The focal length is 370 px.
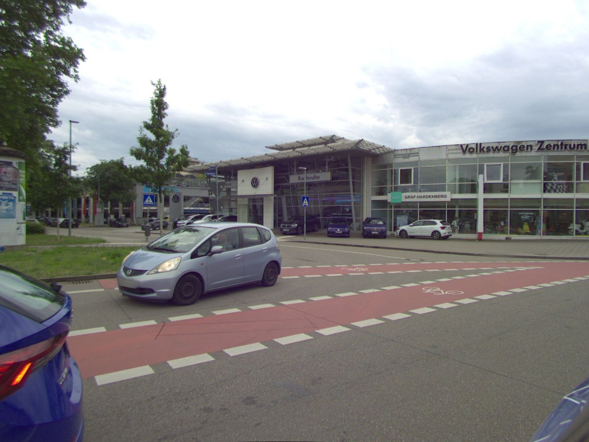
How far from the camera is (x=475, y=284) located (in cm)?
908

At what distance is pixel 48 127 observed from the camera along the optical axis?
2458 centimetres

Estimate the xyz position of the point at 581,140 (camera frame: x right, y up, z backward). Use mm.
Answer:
(21028, 5649, -27476)

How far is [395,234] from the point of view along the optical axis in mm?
32064

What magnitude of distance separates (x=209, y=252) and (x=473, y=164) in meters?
31.0

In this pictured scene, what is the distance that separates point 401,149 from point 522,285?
79.5 ft

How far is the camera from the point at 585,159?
27.6m

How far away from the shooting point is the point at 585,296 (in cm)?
765

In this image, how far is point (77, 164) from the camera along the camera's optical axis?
2200cm

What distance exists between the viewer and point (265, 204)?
37.3m

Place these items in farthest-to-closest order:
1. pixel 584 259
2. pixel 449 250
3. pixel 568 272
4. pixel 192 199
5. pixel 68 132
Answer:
pixel 192 199
pixel 68 132
pixel 449 250
pixel 584 259
pixel 568 272

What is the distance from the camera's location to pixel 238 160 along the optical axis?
125 ft

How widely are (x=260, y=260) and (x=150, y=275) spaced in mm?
2624

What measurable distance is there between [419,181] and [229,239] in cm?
2779

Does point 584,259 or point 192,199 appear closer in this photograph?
point 584,259

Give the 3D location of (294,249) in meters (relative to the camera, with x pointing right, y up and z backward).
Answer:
(-0.02, -1.44, -19.49)

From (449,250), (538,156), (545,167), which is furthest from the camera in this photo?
(545,167)

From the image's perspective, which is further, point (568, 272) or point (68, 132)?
point (68, 132)

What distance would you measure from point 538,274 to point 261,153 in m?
27.3

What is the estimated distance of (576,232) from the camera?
27694 millimetres

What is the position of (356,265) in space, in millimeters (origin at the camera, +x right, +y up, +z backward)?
(2153, -1476, -12831)

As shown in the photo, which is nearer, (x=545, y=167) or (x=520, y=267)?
(x=520, y=267)

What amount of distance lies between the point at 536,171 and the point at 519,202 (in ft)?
9.50
